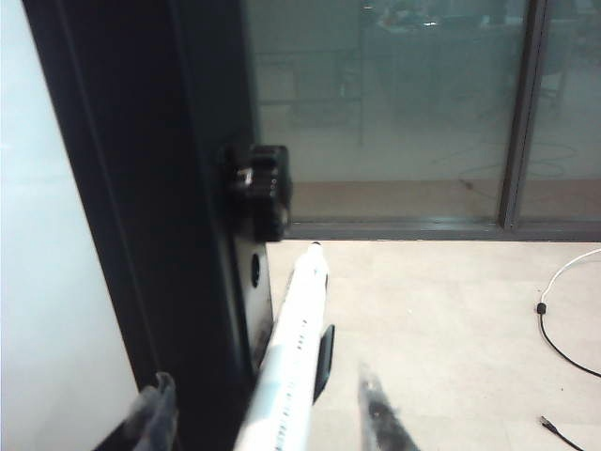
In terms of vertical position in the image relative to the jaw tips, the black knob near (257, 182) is further up.
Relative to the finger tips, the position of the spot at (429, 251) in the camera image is higher.
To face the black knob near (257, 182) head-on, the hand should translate 0.1 inches to the left and 1.7 inches up.
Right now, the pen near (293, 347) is 0.8 inches from the gripper tips.
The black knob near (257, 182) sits 3.5 inches from the camera.
